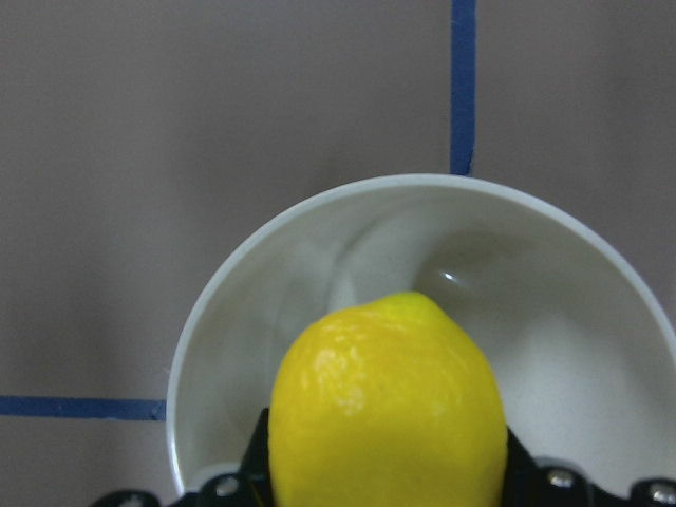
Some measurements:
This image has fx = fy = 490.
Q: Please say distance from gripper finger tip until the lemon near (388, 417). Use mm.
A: 31
